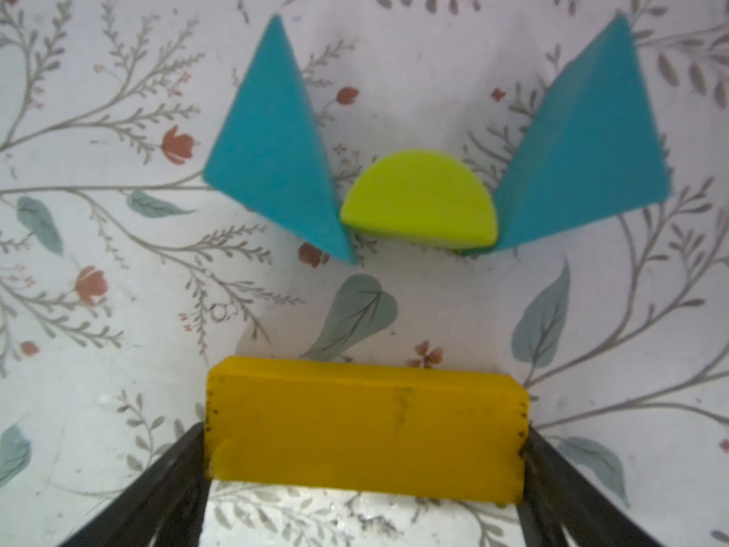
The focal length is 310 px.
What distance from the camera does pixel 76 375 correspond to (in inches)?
4.13

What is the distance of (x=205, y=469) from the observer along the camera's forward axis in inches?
3.50

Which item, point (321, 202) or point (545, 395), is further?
point (545, 395)

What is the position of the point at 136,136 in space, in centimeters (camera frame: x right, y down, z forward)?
(-7.7, -4.3, 10.2)

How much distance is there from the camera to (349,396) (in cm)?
8.4

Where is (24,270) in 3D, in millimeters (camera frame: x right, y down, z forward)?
(-118, -1, 105)

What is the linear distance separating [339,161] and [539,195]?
0.059 meters

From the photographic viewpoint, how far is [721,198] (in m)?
0.095

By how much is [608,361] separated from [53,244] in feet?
0.616

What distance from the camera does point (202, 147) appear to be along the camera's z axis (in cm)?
10.1

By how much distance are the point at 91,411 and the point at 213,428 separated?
55 millimetres

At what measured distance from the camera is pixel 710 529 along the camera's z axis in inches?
3.86

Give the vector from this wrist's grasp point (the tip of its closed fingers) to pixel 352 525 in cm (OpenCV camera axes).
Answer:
(-0.3, 2.8, 0.5)

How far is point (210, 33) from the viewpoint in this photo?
3.93 inches

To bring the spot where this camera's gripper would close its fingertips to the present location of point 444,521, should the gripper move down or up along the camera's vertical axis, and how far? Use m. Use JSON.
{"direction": "down", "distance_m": 0.026}

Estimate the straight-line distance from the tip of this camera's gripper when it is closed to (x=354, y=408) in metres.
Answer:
0.019

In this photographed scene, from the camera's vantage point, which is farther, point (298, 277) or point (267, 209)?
point (298, 277)

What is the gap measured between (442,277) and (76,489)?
14.3 centimetres

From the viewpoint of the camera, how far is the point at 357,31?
0.098 m

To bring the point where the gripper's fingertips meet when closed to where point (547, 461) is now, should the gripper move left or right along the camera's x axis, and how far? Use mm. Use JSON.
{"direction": "right", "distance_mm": 46}

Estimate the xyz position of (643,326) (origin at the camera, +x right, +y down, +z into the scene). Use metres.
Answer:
(0.088, 0.016, 0.097)

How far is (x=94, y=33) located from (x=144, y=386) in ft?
0.372

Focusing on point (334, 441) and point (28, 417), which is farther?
point (28, 417)

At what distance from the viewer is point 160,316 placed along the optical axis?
0.103 meters

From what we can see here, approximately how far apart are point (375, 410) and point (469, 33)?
0.111 metres
